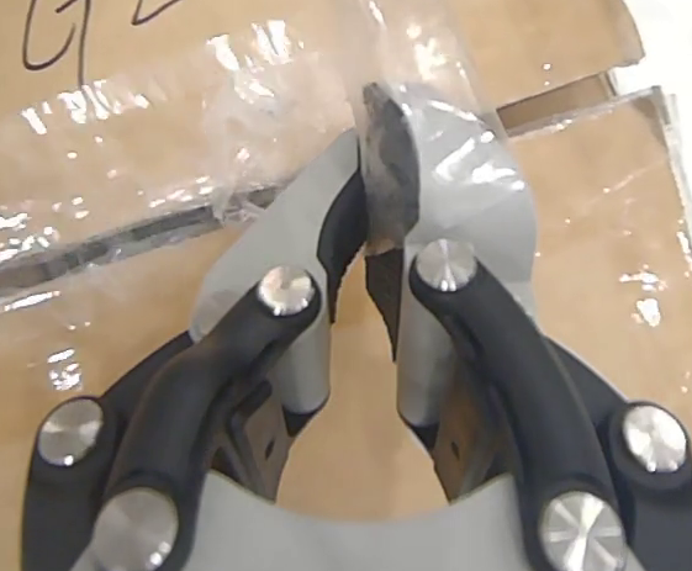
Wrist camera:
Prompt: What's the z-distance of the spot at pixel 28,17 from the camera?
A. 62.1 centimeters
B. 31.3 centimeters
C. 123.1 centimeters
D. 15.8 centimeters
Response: D.

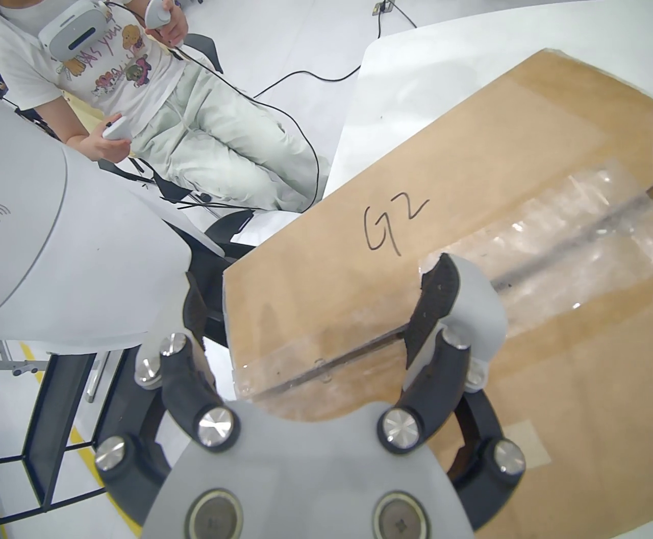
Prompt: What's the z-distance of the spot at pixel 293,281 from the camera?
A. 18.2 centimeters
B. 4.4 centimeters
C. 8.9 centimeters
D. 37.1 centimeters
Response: A.

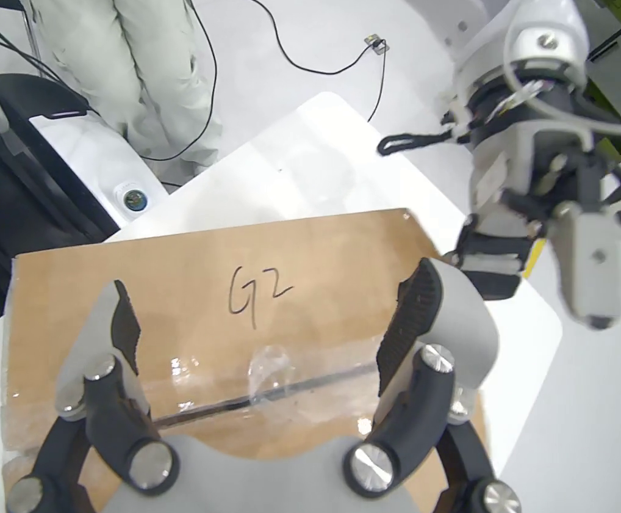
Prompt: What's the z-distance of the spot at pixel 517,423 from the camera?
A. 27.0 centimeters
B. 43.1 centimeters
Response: B.

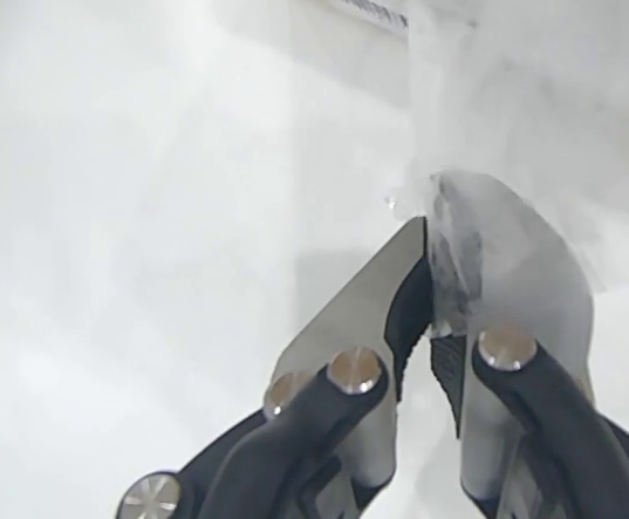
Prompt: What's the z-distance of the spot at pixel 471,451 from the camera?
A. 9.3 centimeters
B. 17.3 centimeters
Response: A.

